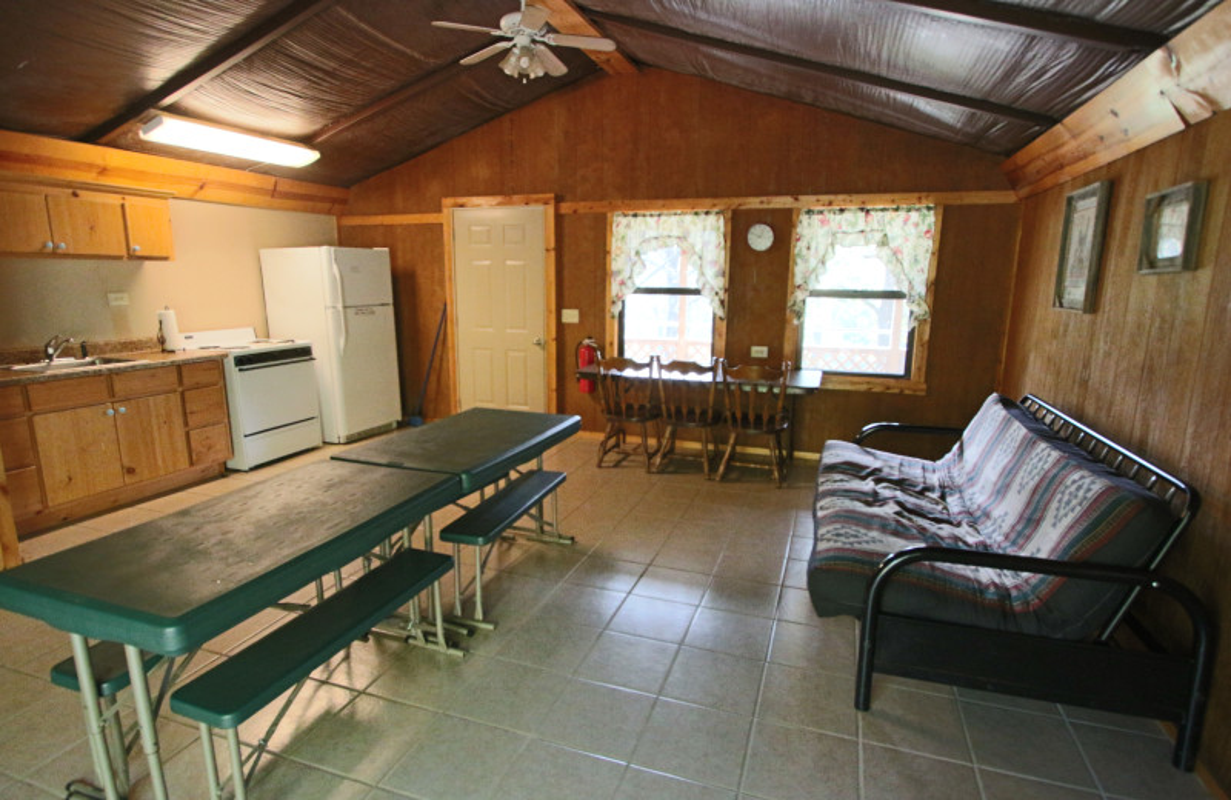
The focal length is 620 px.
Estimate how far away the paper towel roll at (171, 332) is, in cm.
448.8
